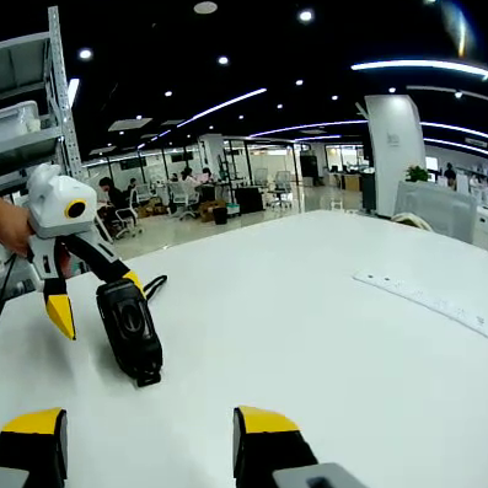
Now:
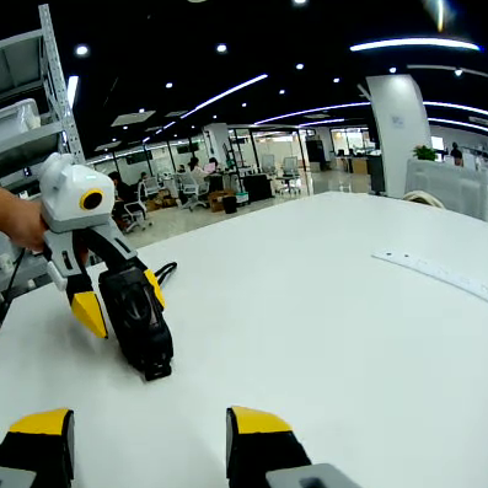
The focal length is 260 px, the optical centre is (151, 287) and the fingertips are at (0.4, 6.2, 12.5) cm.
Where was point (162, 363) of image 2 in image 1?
[152, 371]
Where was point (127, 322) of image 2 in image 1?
[123, 333]
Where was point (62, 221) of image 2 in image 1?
[47, 228]
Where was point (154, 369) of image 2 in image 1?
[145, 376]
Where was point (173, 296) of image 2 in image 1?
[163, 308]
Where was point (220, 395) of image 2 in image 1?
[206, 402]
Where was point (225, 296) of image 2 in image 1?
[212, 310]
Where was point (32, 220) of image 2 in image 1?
[19, 225]
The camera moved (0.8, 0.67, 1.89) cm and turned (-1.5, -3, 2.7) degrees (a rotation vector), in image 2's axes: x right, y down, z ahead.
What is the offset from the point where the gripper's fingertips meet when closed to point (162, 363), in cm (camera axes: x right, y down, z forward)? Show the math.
Same point in image 1: (152, 371)
Lens distortion: small
Without the rotation = (152, 371) rotated by (1.5, 3, -2.7) degrees = (169, 363)
Parallax in x = 169 - 162 = 7 px, too small to triangulate
Estimated depth ≈ 21.5 cm
Right of the camera = (x - centre x) * depth / focal length = (162 - 151) * 21.5 / 260 = 0.9 cm
Down from the camera = (y - centre y) * depth / focal length = (363 - 287) * 21.5 / 260 = 6.3 cm
Offset = (right, down, depth) - fingertips = (0.9, 6.3, 21.5) - (0.4, 6.2, 12.5) = (0.5, 0.1, 9.0) cm
If I closed now, would that point be between the fingertips? no
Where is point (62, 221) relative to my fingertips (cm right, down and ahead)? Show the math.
Same point in image 1: (47, 228)
Lens distortion: small
Without the rotation = (47, 228) rotated by (1.5, 3, -2.7) degrees = (59, 227)
Parallax in y = 227 - 221 = 6 px, too small to triangulate
Estimated depth ≈ 26.2 cm
Right of the camera ≈ -9.6 cm
Down from the camera ≈ -7.1 cm
Offset = (right, down, depth) - fingertips = (-9.6, -7.1, 26.2) - (0.4, 6.2, 12.5) = (-10.0, -13.3, 13.7) cm
If I closed now, would that point be between the fingertips? no
